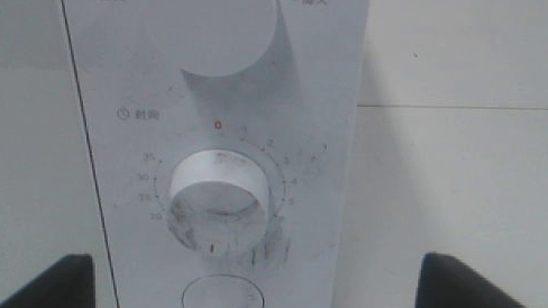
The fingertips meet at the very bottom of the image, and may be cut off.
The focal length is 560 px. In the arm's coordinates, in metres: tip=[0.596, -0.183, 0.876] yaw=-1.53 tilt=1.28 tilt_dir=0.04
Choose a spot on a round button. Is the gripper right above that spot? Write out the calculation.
Round button: at (218, 301)
Spot straight below the gripper: below the image
Gap right in the image ≈ -0.011 m
Gap up in the image ≈ 0.076 m
Image right, in the arm's axes = (cos(yaw), sin(yaw)) = (cos(-1.53), sin(-1.53)) = (0.041, -0.999)
Image up, in the arm's axes = (-sin(yaw), cos(yaw)) = (0.999, 0.041)
Move = gap right · image right + gap up · image up = -0.011 · (0.041, -0.999) + 0.076 · (0.999, 0.041) = (0.075, 0.014) m
Goal = tip + move = (0.596, -0.183) + (0.075, 0.014) = (0.671, -0.169) m
Distance to move = √(0.075² + 0.014²) = 0.076 m
Lined up (within 0.02 m)? 0.076 ≥ 0.02, so no
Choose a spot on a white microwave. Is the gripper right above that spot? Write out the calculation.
White microwave: at (128, 77)
Spot straight below the gripper: below the image
Gap right in the image ≈ -0.042 m
Gap up in the image ≈ 0.084 m
Image right, in the arm's axes = (cos(yaw), sin(yaw)) = (cos(-1.53), sin(-1.53)) = (0.041, -0.999)
Image up, in the arm's axes = (-sin(yaw), cos(yaw)) = (0.999, 0.041)
Move = gap right · image right + gap up · image up = -0.042 · (0.041, -0.999) + 0.084 · (0.999, 0.041) = (0.082, 0.045) m
Goal = tip + move = (0.596, -0.183) + (0.082, 0.045) = (0.678, -0.138) m
Distance to move = √(0.082² + 0.045²) = 0.094 m
Lined up (within 0.02 m)? 0.094 ≥ 0.02, so no
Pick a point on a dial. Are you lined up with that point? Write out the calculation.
Dial: at (210, 11)
Spot straight below the gripper: below the image
Gap right in the image ≈ -0.014 m
Gap up in the image ≈ 0.068 m
Image right, in the arm's axes = (cos(yaw), sin(yaw)) = (cos(-1.53), sin(-1.53)) = (0.041, -0.999)
Image up, in the arm's axes = (-sin(yaw), cos(yaw)) = (0.999, 0.041)
Move = gap right · image right + gap up · image up = -0.014 · (0.041, -0.999) + 0.068 · (0.999, 0.041) = (0.067, 0.017) m
Goal = tip + move = (0.596, -0.183) + (0.067, 0.017) = (0.663, -0.166) m
Distance to move = √(0.067² + 0.017²) = 0.069 m
Lined up (within 0.02 m)? 0.069 ≥ 0.02, so no
